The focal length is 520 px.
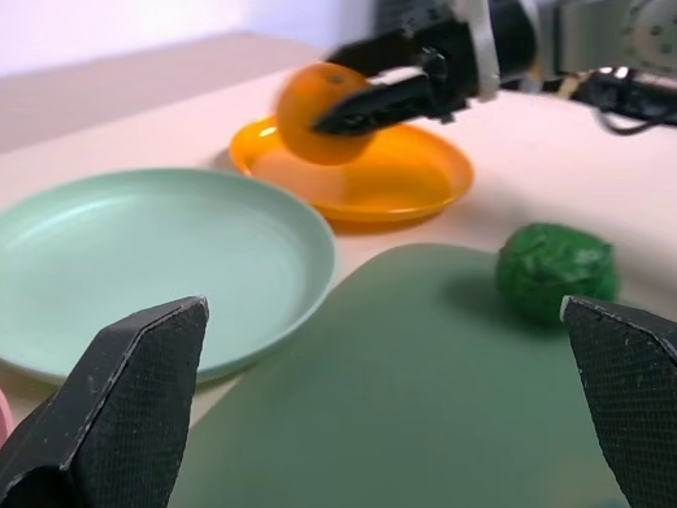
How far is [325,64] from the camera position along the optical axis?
332 mm

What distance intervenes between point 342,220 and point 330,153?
0.046m

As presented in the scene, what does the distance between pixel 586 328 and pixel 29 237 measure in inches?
12.48

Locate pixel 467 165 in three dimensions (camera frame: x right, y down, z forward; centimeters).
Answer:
(10.9, -7.5, 43.5)

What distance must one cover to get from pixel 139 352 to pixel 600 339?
76 mm

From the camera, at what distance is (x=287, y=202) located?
348 millimetres

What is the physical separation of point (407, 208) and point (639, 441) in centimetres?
31.5

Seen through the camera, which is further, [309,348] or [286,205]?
[286,205]

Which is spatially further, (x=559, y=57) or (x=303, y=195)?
(x=303, y=195)

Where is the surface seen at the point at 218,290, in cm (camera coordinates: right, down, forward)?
(-6.7, 2.1, 28.9)

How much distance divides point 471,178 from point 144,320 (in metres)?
0.367

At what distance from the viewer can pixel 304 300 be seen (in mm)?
281

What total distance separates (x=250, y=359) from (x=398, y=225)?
0.566 ft

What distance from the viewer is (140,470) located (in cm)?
7.0

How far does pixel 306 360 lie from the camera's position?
0.819 ft

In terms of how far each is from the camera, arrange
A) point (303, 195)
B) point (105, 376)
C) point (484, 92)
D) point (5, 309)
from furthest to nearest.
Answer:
1. point (303, 195)
2. point (484, 92)
3. point (5, 309)
4. point (105, 376)

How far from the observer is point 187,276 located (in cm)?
29.9

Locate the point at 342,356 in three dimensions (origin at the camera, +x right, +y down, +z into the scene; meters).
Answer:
(0.002, 0.051, 0.254)

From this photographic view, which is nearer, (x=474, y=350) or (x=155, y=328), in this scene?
(x=155, y=328)

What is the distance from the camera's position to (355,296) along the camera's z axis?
0.294m

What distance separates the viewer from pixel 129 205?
0.353 m

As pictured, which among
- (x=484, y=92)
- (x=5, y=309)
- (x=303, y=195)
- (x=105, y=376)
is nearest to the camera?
(x=105, y=376)

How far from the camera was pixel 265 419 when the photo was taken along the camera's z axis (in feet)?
0.720
